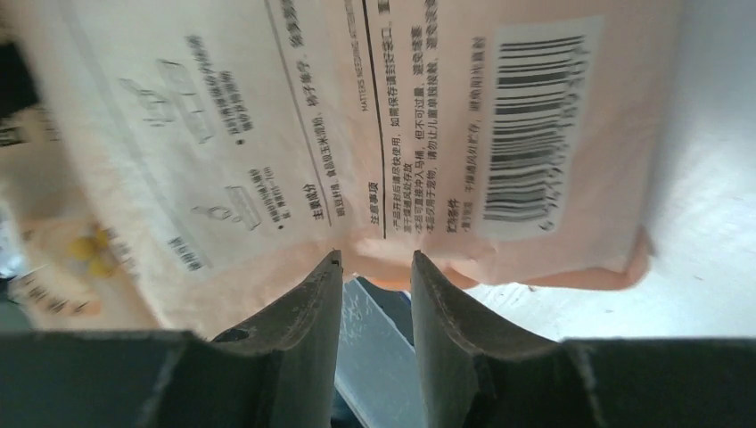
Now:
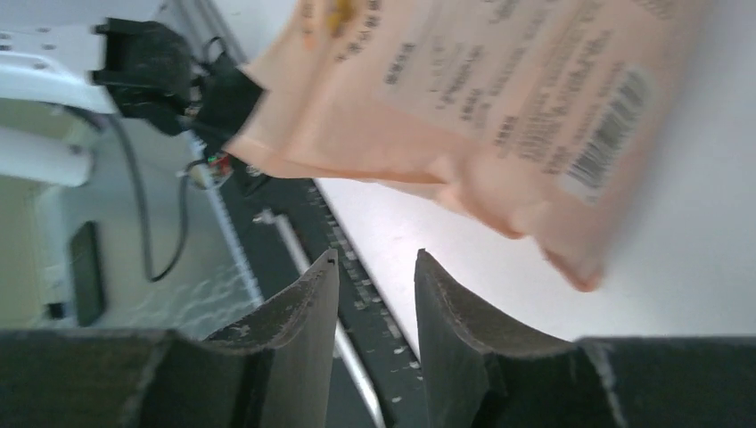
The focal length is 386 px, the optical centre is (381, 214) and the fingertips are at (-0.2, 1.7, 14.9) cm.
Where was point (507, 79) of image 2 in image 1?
[335, 155]
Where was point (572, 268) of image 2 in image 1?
[595, 268]
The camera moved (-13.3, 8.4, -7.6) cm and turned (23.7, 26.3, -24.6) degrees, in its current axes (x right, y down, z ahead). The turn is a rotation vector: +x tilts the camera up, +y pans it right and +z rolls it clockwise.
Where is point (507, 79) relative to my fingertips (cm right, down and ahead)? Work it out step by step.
In image 1: (335, 155)
Lens distortion: small
With the camera's turn undone = (335, 155) rotated by (-23.7, -26.3, 24.6) degrees = (130, 258)
Parallax in x = 130 - 507 = -377 px
Pixels from centre = 130 - 381 = -251 px
Depth = (focal length * move right - pixels from centre * move ahead) / parallax = (386 * (-13.3) - (-251) * (-7.6)) / (-377) = (-5133.8 - 1907.6) / (-377) = -7041.4 / (-377) = 18.7 cm
Right of the camera = (x - centre x) * depth / focal length = (507 - 381) * 18.7 / 386 = 6.1 cm
Down from the camera = (y - centre y) * depth / focal length = (79 - 214) * 18.7 / 386 = -6.5 cm
Offset = (right, down, depth) - fingertips = (6.1, -6.5, 18.7) - (-0.2, 1.7, 14.9) = (6.3, -8.2, 3.8) cm
Would the fingertips close on that exact spot? no
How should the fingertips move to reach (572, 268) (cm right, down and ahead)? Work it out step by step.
In image 1: (595, 268)
Lens distortion: small
With the camera's turn undone = (595, 268) rotated by (-23.7, -26.3, 24.6) degrees = (342, 488)
Parallax in x = 342 - 572 = -230 px
Pixels from centre = 342 - 381 = -39 px
Depth = (focal length * move right - pixels from centre * move ahead) / parallax = (386 * (-13.3) - (-39) * (-7.6)) / (-230) = (-5133.8 - 296.4) / (-230) = -5430.2 / (-230) = 23.6 cm
Right of the camera: about 11.8 cm
Down from the camera: about 3.4 cm
Offset = (right, down, depth) - fingertips = (11.8, 3.4, 23.6) - (-0.2, 1.7, 14.9) = (12.0, 1.7, 8.7) cm
Would the fingertips close on that exact spot? no
